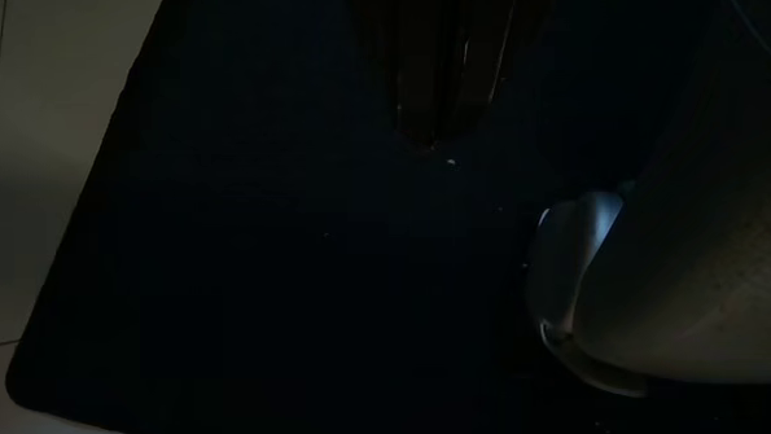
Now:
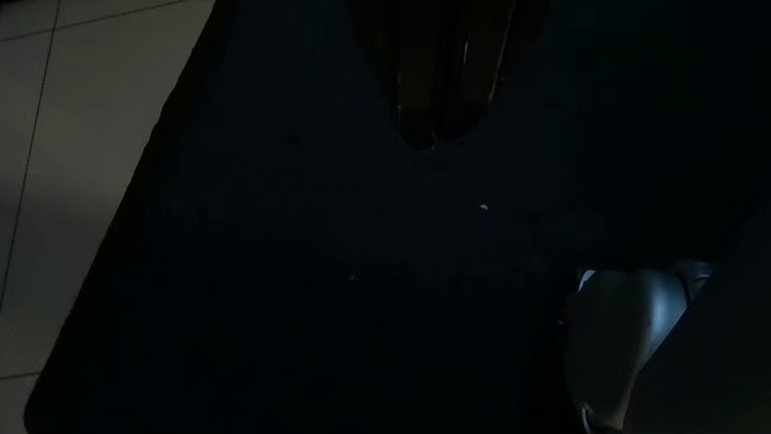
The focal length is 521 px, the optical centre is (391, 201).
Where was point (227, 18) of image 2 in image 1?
out of view
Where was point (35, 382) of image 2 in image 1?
[14, 350]
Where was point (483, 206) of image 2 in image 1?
[451, 161]
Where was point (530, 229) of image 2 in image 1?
[494, 180]
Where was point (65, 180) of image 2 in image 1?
[30, 151]
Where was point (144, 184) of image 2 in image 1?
[113, 152]
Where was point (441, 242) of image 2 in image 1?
[409, 196]
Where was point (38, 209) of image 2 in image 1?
[4, 181]
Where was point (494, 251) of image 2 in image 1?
[460, 202]
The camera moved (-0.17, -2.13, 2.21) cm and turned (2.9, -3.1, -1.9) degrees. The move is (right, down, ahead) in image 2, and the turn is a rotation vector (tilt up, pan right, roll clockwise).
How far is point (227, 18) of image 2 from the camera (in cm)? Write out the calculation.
In image 1: out of view, so can't triangulate
Depth by eye ≈ 83.2 cm
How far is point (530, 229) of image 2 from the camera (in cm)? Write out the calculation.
In image 1: (494, 180)
Lens distortion: small
With the camera's turn undone = (494, 180) rotated by (-2.9, 3.1, 1.9) degrees = (524, 210)
Shift in y = 210 - 229 = -19 px
Pixels from centre = 210 - 201 = 9 px
Depth = (focal length · move down - pixels from centre · move ahead) / shift = (521 · (-2.13) - 9 · 2.21) / (-19) = (-1109.73 - 19.89) / (-19) = -1129.62 / (-19) = 59.5 cm
